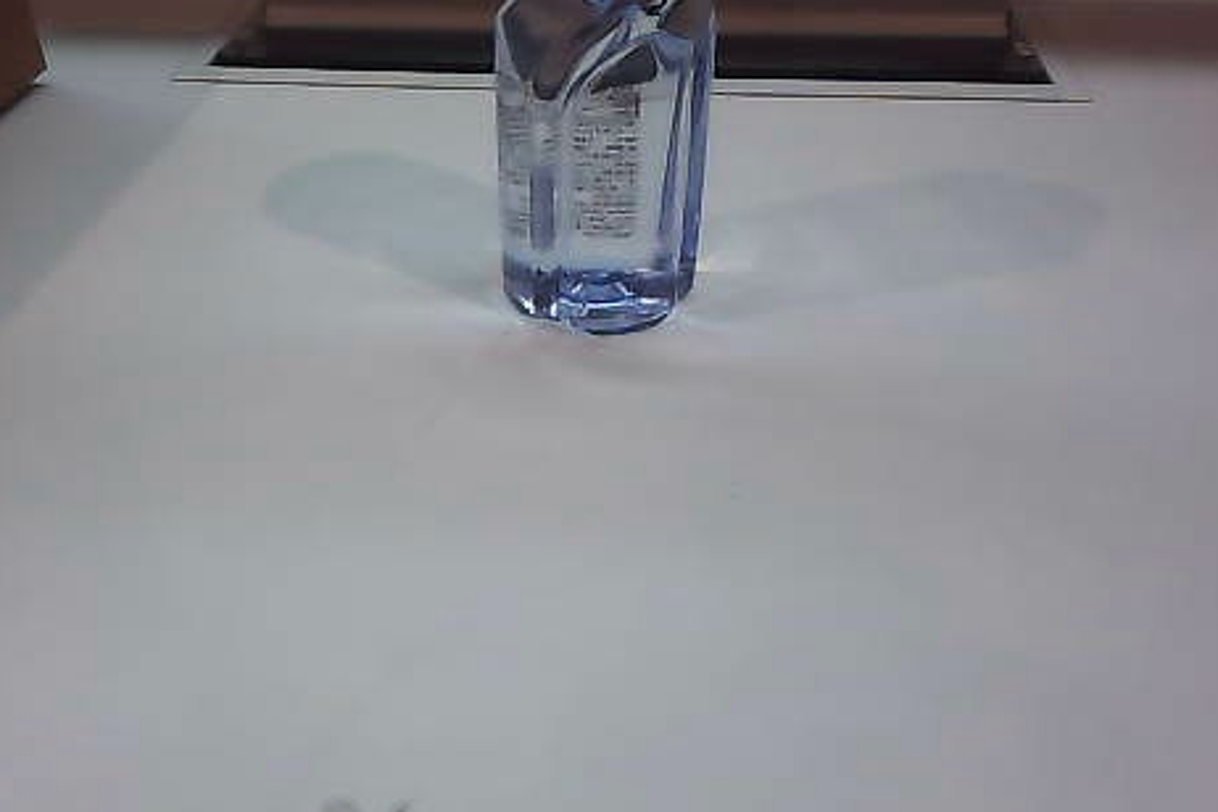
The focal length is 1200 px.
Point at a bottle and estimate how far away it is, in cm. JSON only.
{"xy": [605, 88], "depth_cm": 32.1}
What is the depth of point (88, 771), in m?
0.244
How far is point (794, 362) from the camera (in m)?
0.352
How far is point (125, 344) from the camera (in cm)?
37.0
